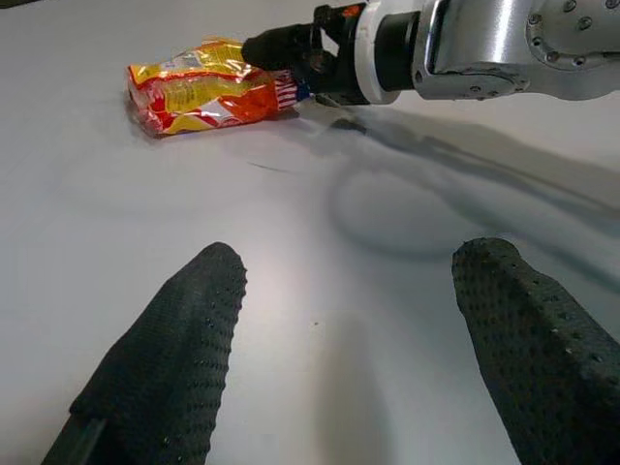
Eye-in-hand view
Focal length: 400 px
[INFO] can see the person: no
[INFO] camera-to-packet distance: 265 mm
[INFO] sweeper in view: no
